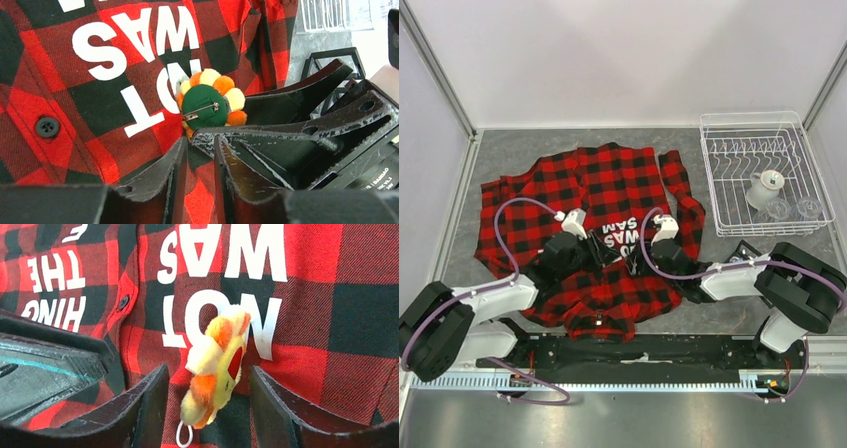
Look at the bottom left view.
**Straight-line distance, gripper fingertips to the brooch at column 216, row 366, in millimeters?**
24 mm

